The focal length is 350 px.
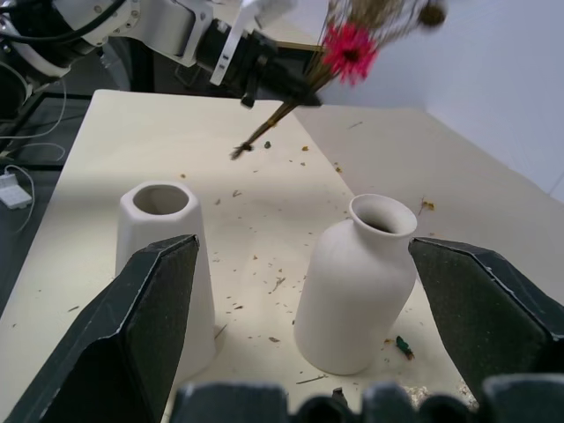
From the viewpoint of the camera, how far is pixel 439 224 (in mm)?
503

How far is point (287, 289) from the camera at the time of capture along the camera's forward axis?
0.35m

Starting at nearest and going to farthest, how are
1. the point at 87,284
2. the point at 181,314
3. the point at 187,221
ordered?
the point at 181,314 < the point at 187,221 < the point at 87,284

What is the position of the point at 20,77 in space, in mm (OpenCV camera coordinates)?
(-234, -122, 312)

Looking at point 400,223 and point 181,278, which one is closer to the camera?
point 181,278

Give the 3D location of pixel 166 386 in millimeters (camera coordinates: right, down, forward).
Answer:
(-23, 37, 72)

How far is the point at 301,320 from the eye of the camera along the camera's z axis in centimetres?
28.1

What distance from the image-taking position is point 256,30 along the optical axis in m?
0.33

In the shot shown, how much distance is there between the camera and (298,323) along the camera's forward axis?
289 millimetres

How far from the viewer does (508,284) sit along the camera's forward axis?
0.07 m

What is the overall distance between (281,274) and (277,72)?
0.20 meters

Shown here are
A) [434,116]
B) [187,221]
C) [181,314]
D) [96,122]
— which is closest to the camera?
[181,314]

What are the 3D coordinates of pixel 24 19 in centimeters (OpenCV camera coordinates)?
(-21.4, -16.2, 29.0)

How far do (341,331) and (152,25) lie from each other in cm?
31.0

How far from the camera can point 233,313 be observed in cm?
31.5

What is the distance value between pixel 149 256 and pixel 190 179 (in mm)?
421

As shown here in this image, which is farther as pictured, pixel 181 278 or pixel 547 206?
pixel 547 206

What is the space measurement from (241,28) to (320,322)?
0.27m

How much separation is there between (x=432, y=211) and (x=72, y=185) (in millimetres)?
504

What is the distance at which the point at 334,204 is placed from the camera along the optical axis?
49.6cm

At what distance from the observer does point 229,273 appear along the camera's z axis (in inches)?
13.97

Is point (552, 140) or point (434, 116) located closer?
point (552, 140)
